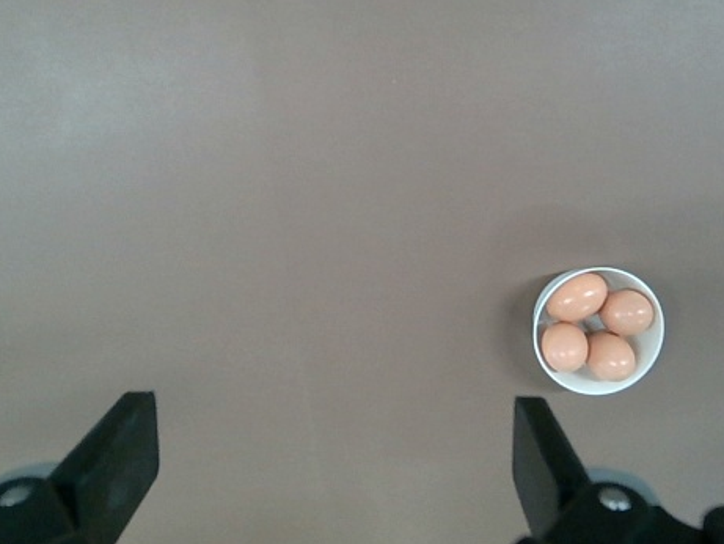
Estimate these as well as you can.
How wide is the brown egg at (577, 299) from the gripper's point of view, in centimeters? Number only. 3.6
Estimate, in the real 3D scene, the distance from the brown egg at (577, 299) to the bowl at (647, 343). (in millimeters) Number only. 76
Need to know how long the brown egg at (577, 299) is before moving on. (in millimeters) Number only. 56
